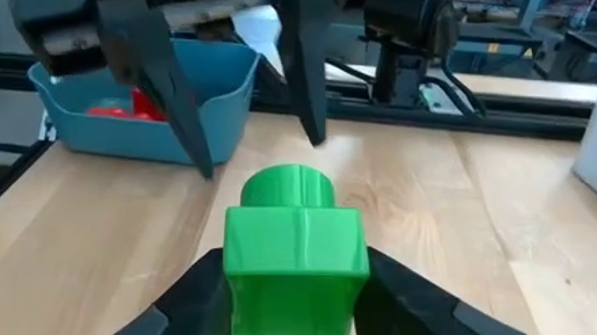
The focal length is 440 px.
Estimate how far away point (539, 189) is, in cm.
41.0
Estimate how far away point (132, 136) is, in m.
0.41
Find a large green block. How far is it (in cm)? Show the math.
Pixel: (293, 244)
Edge pixels: (227, 274), (368, 274)
Apparent size = 368 - 227 = 141 px
Actual size ~ 2.9 cm
Distance = focal length * actual size / apparent size = 440 * 2.9 / 141 = 9.0 cm
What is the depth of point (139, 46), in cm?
19.0
